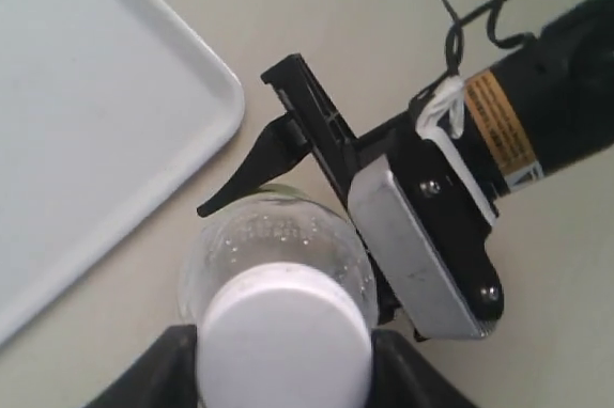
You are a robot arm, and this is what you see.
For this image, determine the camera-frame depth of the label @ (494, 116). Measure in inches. Around 8.5 in.
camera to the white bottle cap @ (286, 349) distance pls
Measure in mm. Around 102 mm.
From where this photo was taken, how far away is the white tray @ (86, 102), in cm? Around 34.0 cm.
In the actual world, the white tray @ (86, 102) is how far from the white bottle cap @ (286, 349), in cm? Around 28.8 cm.
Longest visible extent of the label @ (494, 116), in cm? Around 5.0 cm.
